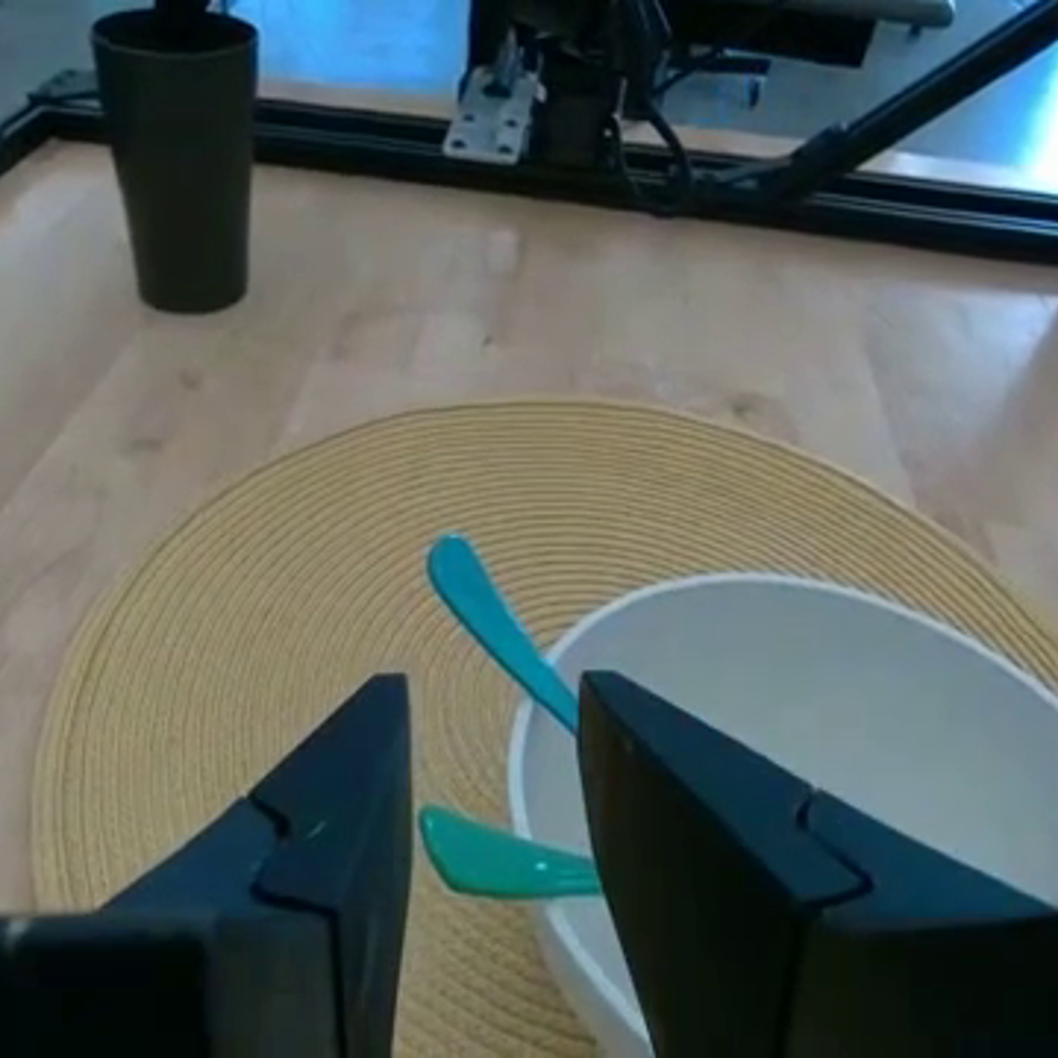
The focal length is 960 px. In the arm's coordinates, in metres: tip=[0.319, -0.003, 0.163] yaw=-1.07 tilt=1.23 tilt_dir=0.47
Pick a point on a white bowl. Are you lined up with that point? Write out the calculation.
White bowl: at (833, 677)
Where the gripper would land if lowered vertically: below the image
Gap right in the image ≈ 0.121 m
Gap up in the image ≈ 0.111 m
Image right, in the arm's axes = (cos(yaw), sin(yaw)) = (cos(-1.07), sin(-1.07)) = (0.480, -0.877)
Image up, in the arm's axes = (-sin(yaw), cos(yaw)) = (0.877, 0.480)
Move = gap right × image right + gap up × image up = 0.121 × (0.480, -0.877) + 0.111 × (0.877, 0.480) = (0.155, -0.053) m
New position = tip + move = (0.319, -0.003) + (0.155, -0.053) = (0.474, -0.056) m
Length of the move = √(0.155² + (-0.053)²) = 0.164 m
Lined up (within 0.02 m)? 0.164 ≥ 0.02, so no
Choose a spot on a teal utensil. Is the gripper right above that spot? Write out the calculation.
Teal utensil: at (459, 574)
Where the gripper would land if lowered vertically: below the image
Gap right in the image ≈ 0.009 m
Gap up in the image ≈ 0.100 m
Image right, in the arm's axes = (cos(yaw), sin(yaw)) = (cos(-1.07), sin(-1.07)) = (0.480, -0.877)
Image up, in the arm's axes = (-sin(yaw), cos(yaw)) = (0.877, 0.480)
Move = gap right × image right + gap up × image up = 0.009 × (0.480, -0.877) + 0.100 × (0.877, 0.480) = (0.092, 0.040) m
New position = tip + move = (0.319, -0.003) + (0.092, 0.040) = (0.411, 0.037) m
Length of the move = √(0.092² + 0.040²) = 0.100 m
Lined up (within 0.02 m)? 0.100 ≥ 0.02, so no
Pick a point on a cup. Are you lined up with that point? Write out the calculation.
Cup: at (177, 57)
Where the gripper would land if lowered vertically: below the image
Gap right in the image ≈ -0.107 m
Gap up in the image ≈ 0.381 m
Image right, in the arm's axes = (cos(yaw), sin(yaw)) = (cos(-1.07), sin(-1.07)) = (0.480, -0.877)
Image up, in the arm's axes = (-sin(yaw), cos(yaw)) = (0.877, 0.480)
Move = gap right × image right + gap up × image up = -0.107 × (0.480, -0.877) + 0.381 × (0.877, 0.480) = (0.283, 0.277) m
New position = tip + move = (0.319, -0.003) + (0.283, 0.277) = (0.602, 0.274) m
Length of the move = √(0.283² + 0.277²) = 0.396 m
Lined up (within 0.02 m)? 0.396 ≥ 0.02, so no
